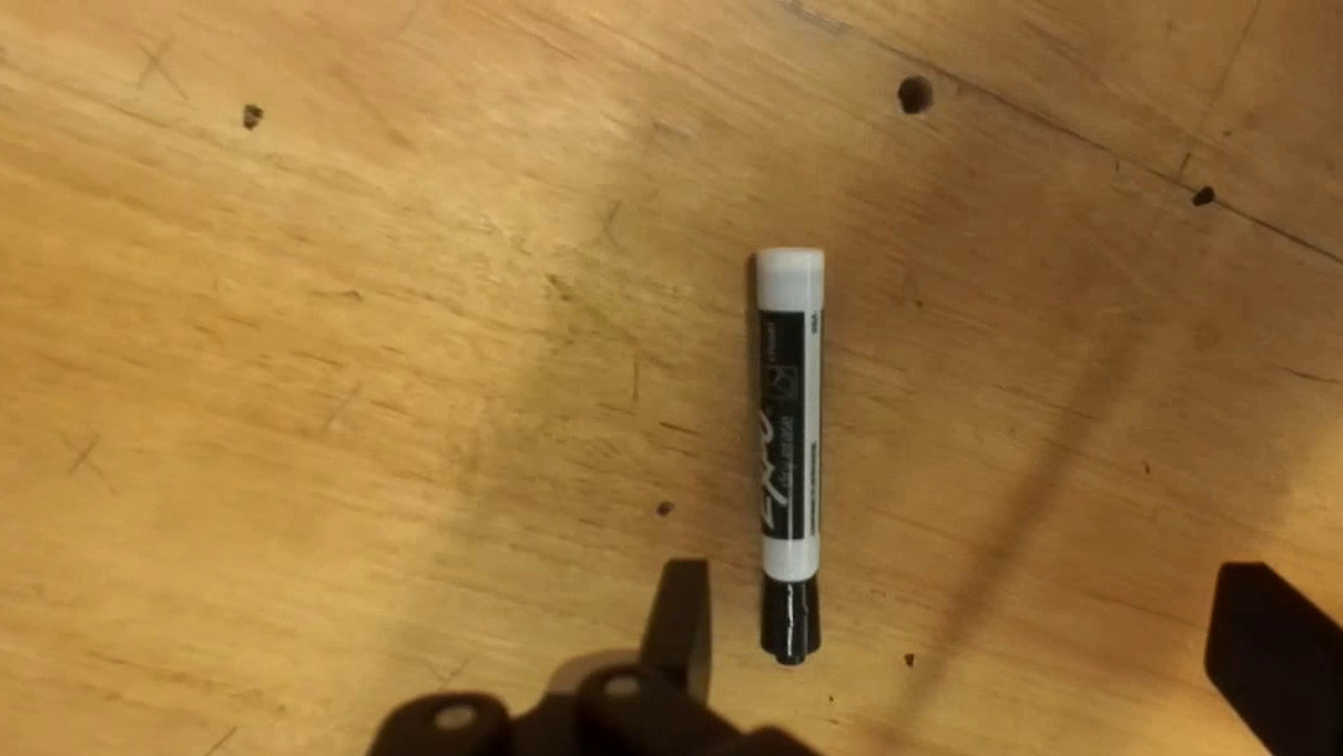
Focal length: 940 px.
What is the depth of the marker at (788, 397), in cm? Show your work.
Actual span ≈ 12.0 cm
Edges: (788, 248), (788, 665)
Apparent span = 665 − 248 = 417 px
Depth = focal length × actual span / apparent span = 940 × 12.0 / 417 = 27.1 cm
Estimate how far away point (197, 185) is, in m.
0.234
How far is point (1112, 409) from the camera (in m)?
0.284
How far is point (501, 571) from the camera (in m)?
0.271
